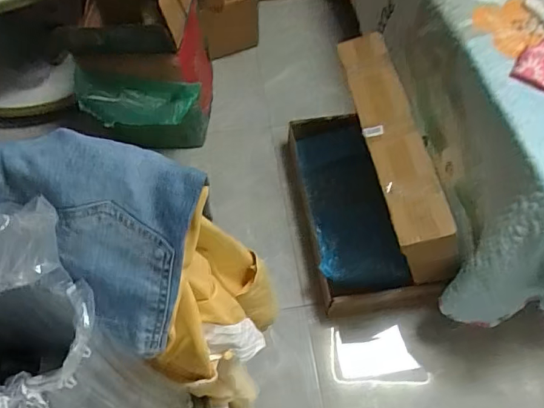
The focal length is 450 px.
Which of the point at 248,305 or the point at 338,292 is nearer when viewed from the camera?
the point at 248,305

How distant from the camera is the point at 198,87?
1.170 m

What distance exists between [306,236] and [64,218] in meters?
0.949

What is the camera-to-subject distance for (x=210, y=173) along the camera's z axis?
1.427 meters

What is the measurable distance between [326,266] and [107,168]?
819 millimetres

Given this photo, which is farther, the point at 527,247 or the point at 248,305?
the point at 527,247

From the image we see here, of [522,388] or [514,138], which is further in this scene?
[522,388]

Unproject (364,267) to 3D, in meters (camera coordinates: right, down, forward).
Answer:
(0.222, 0.151, 1.077)

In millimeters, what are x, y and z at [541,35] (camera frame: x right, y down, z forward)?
(536, -336, 910)

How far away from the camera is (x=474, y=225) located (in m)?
0.941

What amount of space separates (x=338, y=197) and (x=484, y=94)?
0.451m

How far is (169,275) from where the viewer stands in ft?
1.156

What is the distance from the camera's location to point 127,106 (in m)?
1.244

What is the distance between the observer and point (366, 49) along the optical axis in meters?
1.061

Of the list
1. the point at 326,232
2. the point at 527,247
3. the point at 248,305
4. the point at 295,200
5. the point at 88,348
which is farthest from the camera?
the point at 295,200

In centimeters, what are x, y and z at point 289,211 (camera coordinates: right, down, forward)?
(4.9, 2.2, 129.7)

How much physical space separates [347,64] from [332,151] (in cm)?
26.2

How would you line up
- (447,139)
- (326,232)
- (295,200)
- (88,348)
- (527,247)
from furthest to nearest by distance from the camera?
(295,200), (326,232), (447,139), (527,247), (88,348)

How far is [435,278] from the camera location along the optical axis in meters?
1.032

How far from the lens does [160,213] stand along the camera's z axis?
0.337 m

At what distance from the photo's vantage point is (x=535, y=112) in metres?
0.841

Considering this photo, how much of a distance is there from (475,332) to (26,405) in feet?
3.541

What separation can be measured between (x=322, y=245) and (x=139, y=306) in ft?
2.696
